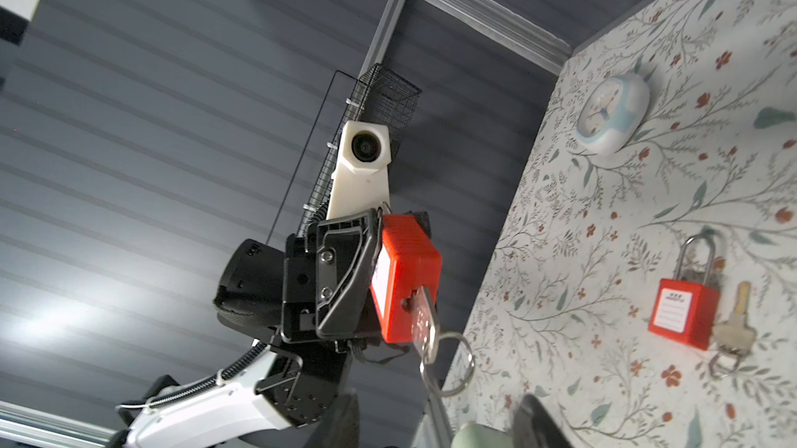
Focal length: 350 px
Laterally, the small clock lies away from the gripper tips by 22.6 centimeters to the right.
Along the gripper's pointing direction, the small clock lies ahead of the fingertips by 37.9 centimeters.
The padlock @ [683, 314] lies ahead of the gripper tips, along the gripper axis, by 14.9 centimeters.
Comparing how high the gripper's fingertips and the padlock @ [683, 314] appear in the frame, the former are lower.
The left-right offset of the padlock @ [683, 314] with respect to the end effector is 19.5 centimeters to the right.
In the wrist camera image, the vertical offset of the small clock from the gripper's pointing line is 0.8 centimeters up.
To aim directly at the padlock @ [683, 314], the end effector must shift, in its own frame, down.
